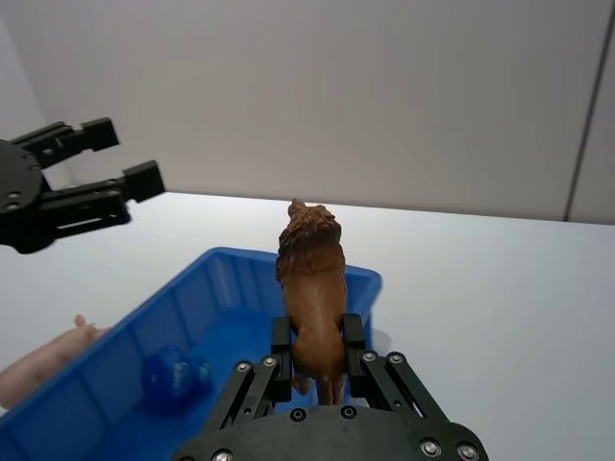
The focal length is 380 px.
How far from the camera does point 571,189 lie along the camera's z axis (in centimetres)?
46.9

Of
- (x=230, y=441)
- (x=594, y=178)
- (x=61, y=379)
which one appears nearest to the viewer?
(x=230, y=441)

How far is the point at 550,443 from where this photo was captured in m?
0.247

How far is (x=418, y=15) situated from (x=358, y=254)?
0.292 m

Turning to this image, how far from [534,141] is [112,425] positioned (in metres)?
0.527

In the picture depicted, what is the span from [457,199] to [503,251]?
0.118 m

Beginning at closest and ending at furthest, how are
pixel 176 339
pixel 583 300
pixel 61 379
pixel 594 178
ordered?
pixel 61 379
pixel 176 339
pixel 583 300
pixel 594 178

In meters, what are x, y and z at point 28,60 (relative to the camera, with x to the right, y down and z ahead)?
(-0.531, -0.328, 0.717)

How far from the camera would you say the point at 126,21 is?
23.37 inches

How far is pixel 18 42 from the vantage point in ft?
2.312

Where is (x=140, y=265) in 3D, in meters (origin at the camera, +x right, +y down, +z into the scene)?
(-0.222, 0.046, 0.508)

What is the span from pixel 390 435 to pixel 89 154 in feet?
2.816

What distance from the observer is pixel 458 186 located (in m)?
0.524

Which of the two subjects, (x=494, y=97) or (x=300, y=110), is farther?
(x=300, y=110)

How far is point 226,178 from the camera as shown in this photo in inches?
26.66

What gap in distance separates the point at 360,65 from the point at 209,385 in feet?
1.378

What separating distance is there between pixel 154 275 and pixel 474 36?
0.483 metres

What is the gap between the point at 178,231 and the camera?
0.581 meters

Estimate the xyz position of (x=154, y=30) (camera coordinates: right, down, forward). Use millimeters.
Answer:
(-236, -313, 583)

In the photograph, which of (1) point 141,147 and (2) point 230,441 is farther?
(1) point 141,147

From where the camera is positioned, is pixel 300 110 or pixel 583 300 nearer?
pixel 583 300

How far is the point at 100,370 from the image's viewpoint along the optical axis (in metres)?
0.273

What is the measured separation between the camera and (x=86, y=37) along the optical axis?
638 millimetres
